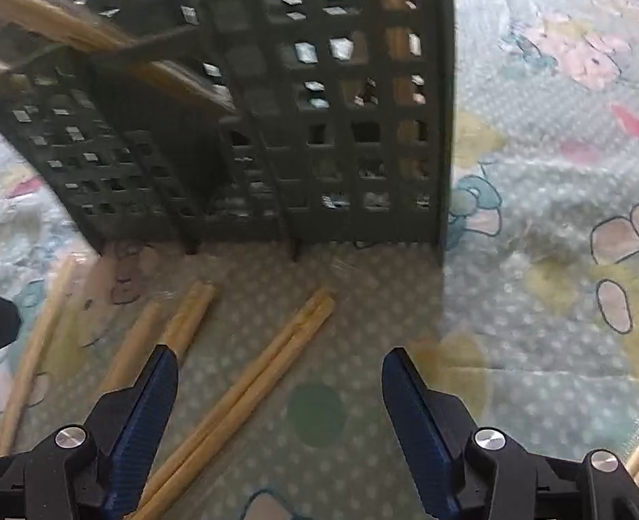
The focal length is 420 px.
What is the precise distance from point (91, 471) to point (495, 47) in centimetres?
30.6

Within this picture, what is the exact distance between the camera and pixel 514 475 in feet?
0.22

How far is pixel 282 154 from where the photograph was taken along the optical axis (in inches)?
5.18

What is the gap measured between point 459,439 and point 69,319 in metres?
0.18

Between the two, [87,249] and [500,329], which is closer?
[500,329]

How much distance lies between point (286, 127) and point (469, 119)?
123 millimetres

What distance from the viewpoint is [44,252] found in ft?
0.68

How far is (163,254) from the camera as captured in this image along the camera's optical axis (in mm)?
185

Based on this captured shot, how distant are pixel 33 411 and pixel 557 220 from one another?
23.8cm

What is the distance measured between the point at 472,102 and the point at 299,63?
0.473 feet

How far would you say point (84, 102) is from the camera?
12.0 centimetres

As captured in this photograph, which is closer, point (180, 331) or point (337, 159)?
point (337, 159)

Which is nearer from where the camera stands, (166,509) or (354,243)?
(166,509)

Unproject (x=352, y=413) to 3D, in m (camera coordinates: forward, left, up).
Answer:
(0.125, -0.011, -0.048)

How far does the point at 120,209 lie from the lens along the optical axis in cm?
17.4

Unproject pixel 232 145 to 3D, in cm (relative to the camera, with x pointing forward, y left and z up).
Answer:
(13.1, 2.8, 3.7)

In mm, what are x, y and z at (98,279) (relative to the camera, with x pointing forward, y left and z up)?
(184, 107, -10)

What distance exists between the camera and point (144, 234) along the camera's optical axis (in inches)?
7.41

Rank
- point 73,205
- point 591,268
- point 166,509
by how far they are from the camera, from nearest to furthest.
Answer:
point 166,509 < point 591,268 < point 73,205

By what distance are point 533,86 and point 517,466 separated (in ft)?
0.72

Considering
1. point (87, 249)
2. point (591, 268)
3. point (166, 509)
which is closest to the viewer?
point (166, 509)

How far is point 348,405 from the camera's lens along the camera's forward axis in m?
0.13

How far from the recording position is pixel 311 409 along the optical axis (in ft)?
0.42
